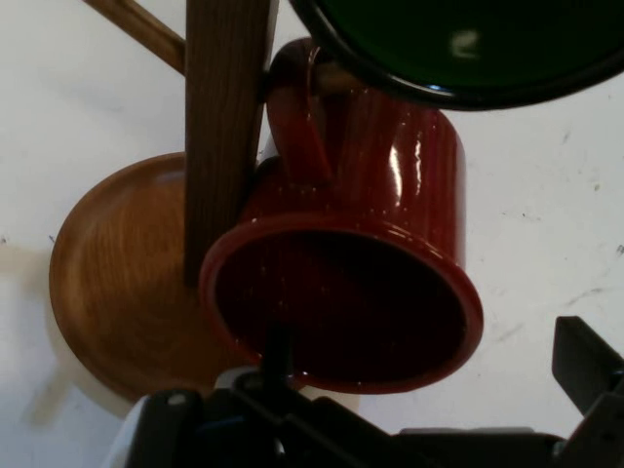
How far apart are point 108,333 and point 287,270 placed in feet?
0.274

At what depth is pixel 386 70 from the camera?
0.128 m

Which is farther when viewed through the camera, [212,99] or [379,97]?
[379,97]

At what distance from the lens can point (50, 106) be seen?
13.77 inches

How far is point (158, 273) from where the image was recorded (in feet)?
0.919

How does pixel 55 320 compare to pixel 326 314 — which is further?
pixel 55 320

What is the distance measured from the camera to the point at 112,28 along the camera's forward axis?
1.302ft

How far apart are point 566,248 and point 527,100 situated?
0.849 ft

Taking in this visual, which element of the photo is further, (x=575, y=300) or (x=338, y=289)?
(x=575, y=300)

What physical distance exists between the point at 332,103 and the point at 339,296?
0.087 m

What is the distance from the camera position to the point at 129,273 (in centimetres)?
27.8

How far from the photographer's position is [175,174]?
0.310 m

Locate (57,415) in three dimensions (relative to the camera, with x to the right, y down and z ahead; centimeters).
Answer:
(-10.9, 7.8, 25.5)

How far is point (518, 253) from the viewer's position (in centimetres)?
35.0

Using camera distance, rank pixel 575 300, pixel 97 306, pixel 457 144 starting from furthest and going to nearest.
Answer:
1. pixel 575 300
2. pixel 97 306
3. pixel 457 144

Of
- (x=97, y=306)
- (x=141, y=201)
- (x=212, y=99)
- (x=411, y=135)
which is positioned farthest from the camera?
(x=141, y=201)

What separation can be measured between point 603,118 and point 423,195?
30.4cm

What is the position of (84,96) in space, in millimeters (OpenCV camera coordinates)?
(-138, -83, 359)

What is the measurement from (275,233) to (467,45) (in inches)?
3.34

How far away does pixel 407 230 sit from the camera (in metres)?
0.180

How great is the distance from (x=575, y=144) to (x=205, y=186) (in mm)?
301

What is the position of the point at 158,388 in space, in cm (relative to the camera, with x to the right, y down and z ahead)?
(-6.6, 6.6, 25.4)

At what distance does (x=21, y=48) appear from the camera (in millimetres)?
372
